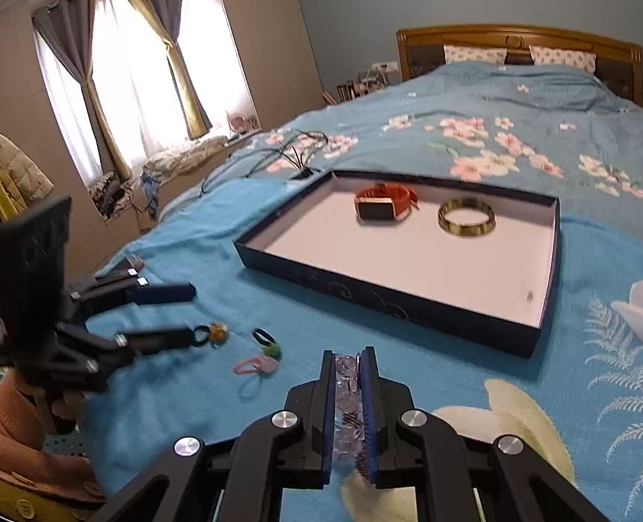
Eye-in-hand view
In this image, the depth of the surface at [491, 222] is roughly 28 centimetres.
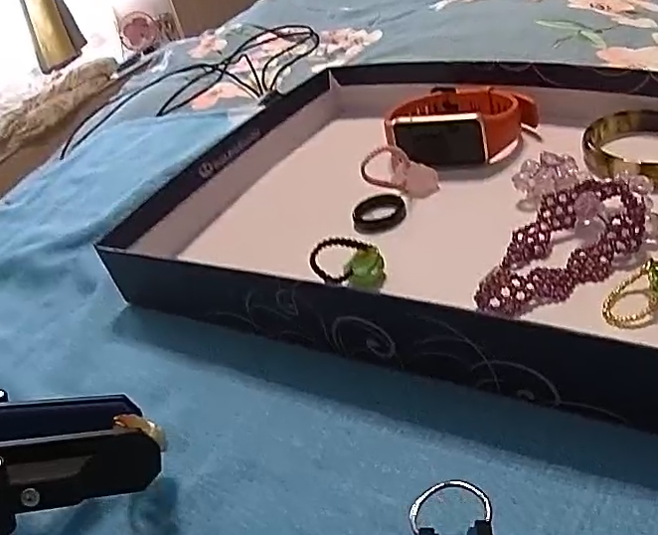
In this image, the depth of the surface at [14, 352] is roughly 28 centimetres.
